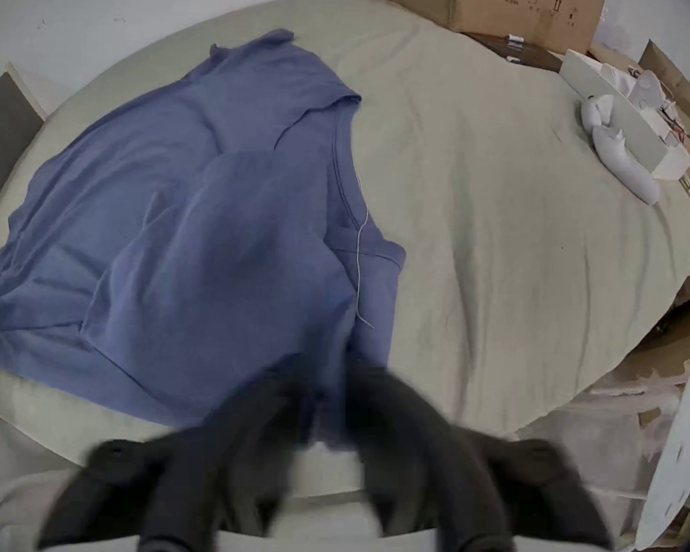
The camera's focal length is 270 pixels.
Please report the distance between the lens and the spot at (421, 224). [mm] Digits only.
187
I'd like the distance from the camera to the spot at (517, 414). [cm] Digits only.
13.6
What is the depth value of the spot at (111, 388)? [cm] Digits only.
12.4
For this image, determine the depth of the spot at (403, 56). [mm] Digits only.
292
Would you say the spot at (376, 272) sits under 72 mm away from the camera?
nope
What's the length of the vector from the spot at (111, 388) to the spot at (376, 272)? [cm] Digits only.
19.9
